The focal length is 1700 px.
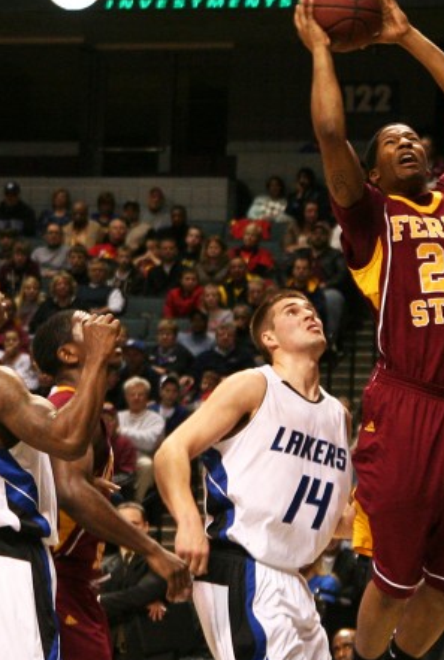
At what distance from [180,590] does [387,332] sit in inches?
47.0

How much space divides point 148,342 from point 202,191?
196 inches

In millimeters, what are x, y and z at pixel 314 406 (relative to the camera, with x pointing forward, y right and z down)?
(6283, 342, 284)

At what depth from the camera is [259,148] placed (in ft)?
75.8

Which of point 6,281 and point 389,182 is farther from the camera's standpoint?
point 6,281

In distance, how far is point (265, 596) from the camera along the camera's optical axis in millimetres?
5974

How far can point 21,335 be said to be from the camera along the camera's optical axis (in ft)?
54.9

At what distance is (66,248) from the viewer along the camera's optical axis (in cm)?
1912

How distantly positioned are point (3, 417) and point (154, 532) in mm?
9354

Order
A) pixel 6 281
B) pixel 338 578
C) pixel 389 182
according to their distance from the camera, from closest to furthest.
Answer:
pixel 389 182 < pixel 338 578 < pixel 6 281

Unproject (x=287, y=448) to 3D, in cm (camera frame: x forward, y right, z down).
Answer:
(614, 24, 43)

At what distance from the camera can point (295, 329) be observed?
21.0 ft

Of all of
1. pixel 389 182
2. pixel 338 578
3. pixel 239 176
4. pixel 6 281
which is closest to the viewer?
pixel 389 182

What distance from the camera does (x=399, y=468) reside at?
6.10 m

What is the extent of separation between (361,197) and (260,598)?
1.47m

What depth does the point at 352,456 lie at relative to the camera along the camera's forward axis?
6.35 meters

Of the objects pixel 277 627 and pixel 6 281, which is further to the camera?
pixel 6 281

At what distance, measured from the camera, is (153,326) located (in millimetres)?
17557

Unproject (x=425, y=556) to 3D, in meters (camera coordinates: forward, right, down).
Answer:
(6.27, 0.75, 0.83)

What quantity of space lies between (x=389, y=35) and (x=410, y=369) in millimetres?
1209

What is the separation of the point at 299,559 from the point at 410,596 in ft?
1.58

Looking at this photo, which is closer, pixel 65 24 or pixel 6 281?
pixel 6 281

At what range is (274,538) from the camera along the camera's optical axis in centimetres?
605
